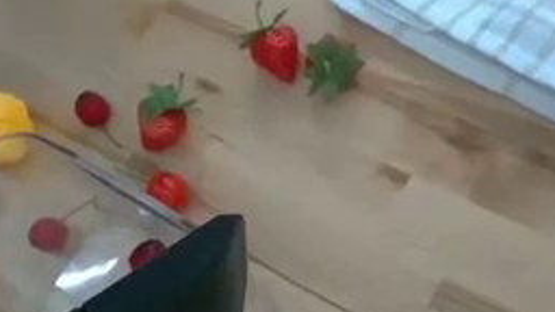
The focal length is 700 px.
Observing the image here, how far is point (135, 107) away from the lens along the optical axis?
49.1 centimetres

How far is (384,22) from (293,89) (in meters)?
0.07

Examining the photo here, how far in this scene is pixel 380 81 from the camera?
0.44m

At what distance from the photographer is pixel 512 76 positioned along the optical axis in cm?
39.2

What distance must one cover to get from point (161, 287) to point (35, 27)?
509mm

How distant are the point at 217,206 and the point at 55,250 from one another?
0.368 feet

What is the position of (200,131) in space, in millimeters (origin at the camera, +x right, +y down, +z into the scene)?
(-49, -17, 467)

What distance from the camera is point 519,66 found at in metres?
0.38

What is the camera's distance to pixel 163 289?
80mm

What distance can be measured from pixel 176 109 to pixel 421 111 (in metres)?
0.16

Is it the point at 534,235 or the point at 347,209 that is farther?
the point at 347,209

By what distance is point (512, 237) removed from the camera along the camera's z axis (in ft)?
1.24

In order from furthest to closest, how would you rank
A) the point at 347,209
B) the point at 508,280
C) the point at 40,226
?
the point at 40,226, the point at 347,209, the point at 508,280

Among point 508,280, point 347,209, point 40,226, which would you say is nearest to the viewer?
point 508,280

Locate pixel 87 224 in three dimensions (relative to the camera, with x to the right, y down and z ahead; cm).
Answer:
(-12.0, 4.3, 47.0)

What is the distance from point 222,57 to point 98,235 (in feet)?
0.46

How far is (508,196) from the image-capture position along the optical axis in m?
0.39

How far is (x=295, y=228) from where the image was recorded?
42.1cm

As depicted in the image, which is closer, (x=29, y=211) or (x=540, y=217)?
(x=540, y=217)

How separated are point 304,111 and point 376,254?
0.342 ft

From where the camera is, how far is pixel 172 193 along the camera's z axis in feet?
1.44

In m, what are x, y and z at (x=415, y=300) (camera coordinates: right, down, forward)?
(0.077, 0.079, 0.384)

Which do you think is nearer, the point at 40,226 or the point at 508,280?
the point at 508,280
